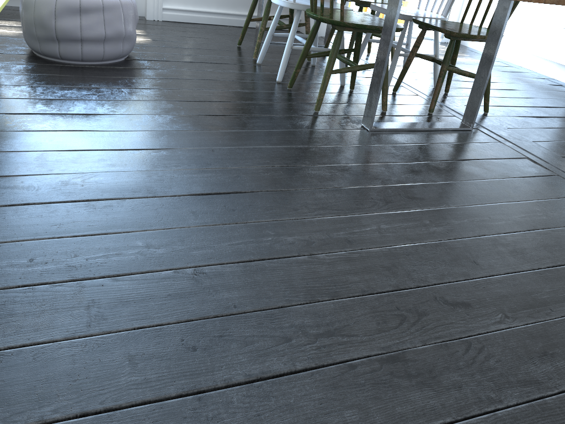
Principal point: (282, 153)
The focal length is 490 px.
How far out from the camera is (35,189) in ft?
4.60

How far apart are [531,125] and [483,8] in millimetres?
2360

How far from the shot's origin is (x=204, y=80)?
2.62m

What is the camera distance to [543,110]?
3.06 m

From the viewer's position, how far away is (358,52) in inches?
106

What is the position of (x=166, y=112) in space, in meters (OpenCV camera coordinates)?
(-0.50, -0.18, 2.12)

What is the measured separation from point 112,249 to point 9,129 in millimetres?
844

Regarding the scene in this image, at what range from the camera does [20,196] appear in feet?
4.46

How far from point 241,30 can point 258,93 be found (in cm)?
171

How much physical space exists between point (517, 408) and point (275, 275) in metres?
0.58

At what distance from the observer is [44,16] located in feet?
7.93

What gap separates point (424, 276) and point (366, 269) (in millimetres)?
156

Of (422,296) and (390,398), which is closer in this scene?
(390,398)

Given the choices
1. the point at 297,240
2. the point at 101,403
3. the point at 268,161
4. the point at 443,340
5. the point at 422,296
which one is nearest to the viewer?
the point at 101,403

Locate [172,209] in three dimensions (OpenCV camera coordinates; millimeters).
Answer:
(-318, 161, 1413)

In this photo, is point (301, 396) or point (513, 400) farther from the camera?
point (513, 400)

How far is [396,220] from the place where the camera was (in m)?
1.54

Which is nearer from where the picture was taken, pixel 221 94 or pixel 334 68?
pixel 221 94

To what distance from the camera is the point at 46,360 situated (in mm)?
893

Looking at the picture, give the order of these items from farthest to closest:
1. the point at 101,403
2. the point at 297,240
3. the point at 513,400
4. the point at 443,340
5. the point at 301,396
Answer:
the point at 297,240, the point at 443,340, the point at 513,400, the point at 301,396, the point at 101,403

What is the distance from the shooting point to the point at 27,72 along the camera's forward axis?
2336mm

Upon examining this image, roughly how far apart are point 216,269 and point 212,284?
54mm

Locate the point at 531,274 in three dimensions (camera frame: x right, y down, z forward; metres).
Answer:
(0.70, 0.34, 1.37)
